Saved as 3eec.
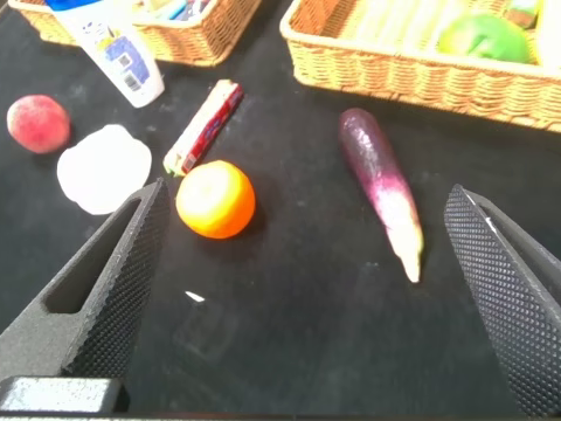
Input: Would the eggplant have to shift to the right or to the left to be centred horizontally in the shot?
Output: left
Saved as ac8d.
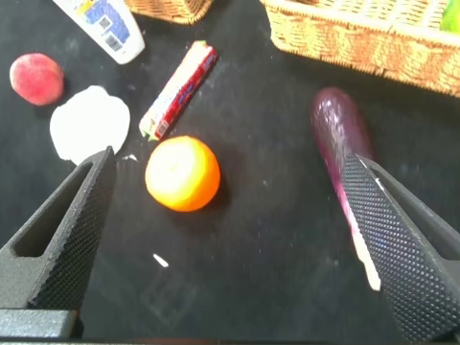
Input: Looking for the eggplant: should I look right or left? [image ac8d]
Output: right
